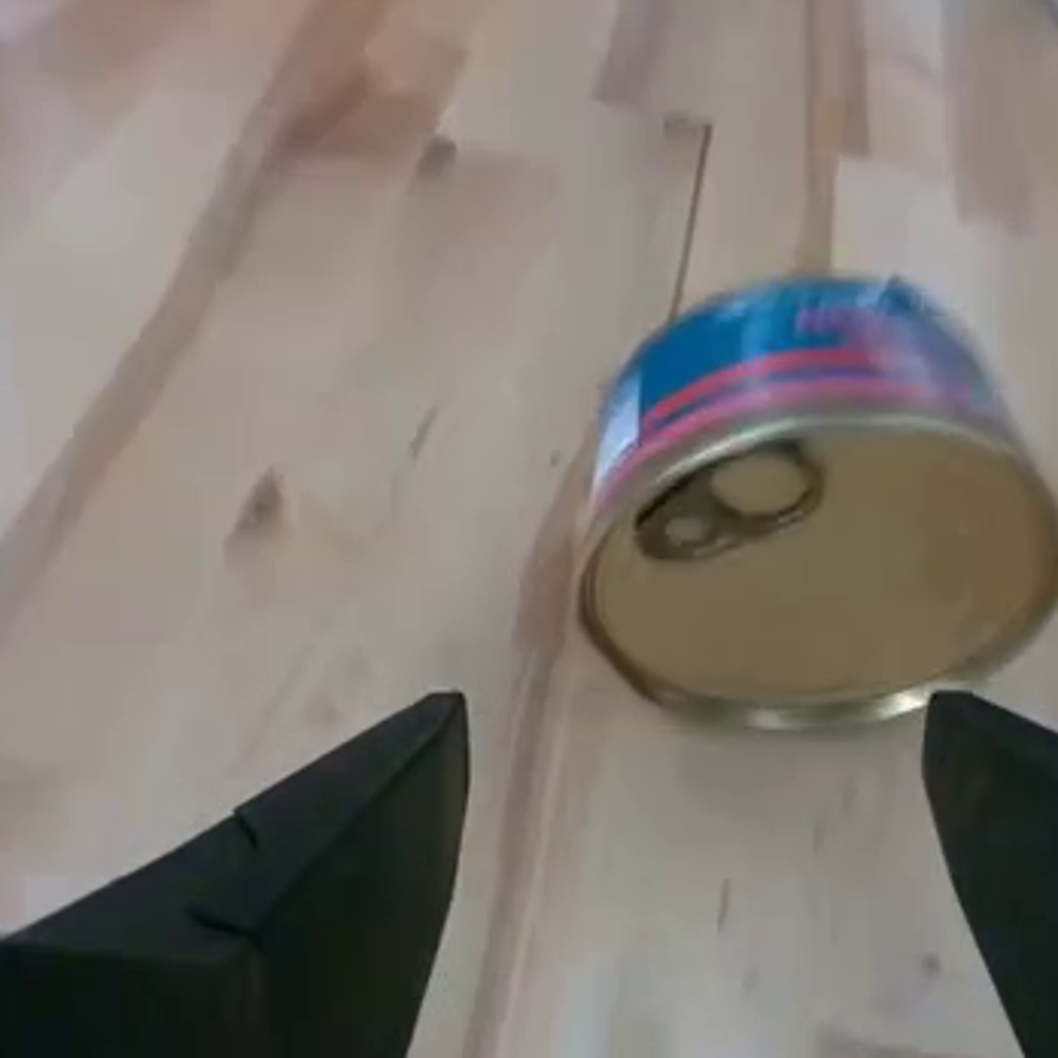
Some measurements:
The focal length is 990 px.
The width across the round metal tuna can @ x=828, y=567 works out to 8.0 cm.
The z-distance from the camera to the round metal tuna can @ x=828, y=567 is 17.3 cm.
